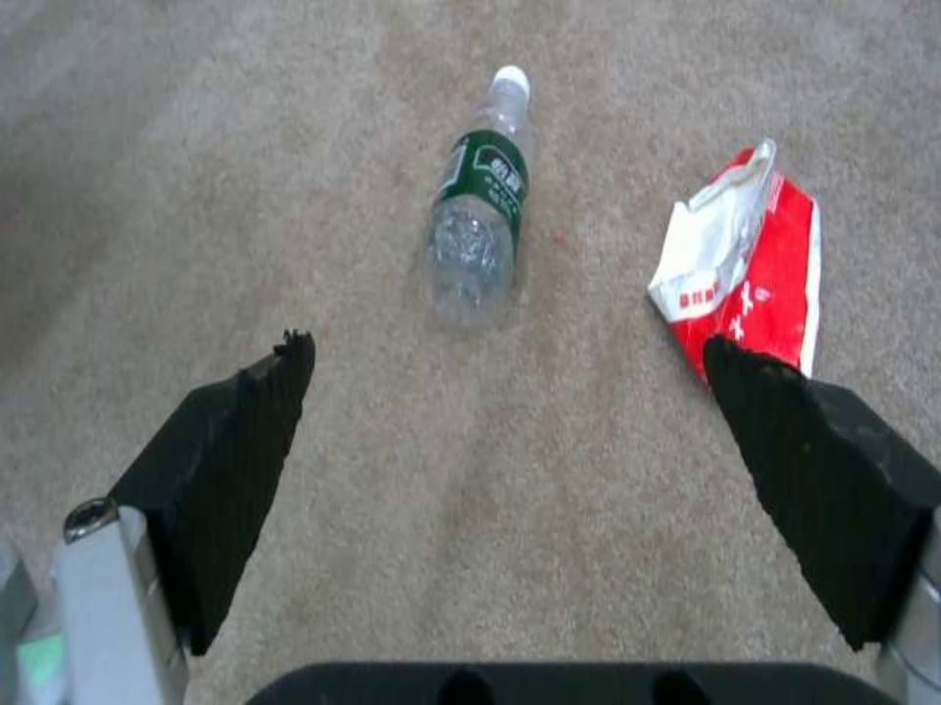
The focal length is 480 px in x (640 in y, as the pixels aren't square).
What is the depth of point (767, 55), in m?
0.42
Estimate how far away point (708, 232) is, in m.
0.32
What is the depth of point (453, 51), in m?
0.44
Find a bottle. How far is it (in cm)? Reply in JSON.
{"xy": [480, 216], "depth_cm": 27.4}
